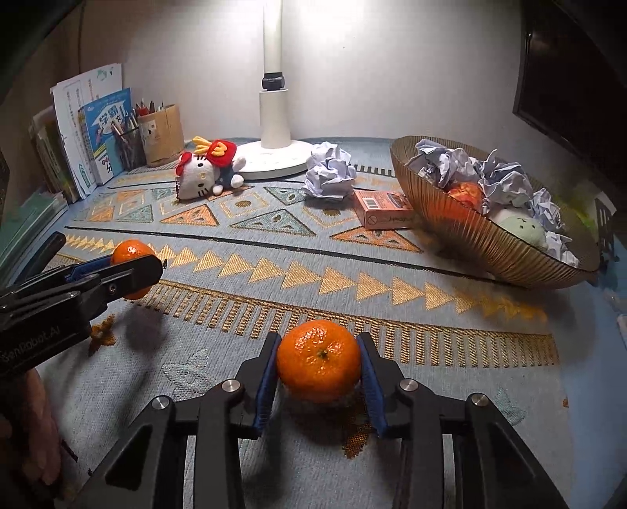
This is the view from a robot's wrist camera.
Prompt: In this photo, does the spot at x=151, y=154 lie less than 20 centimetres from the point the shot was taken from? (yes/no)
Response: no

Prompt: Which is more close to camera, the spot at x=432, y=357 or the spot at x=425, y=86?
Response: The spot at x=432, y=357 is closer to the camera.

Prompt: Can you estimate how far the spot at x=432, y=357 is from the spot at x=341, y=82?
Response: Looks like 42.3 centimetres.

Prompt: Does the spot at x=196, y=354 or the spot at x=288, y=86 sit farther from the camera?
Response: That would be the spot at x=288, y=86.

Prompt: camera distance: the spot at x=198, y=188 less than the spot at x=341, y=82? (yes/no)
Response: yes

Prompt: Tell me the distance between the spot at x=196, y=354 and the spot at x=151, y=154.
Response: About 45.9 centimetres apart.

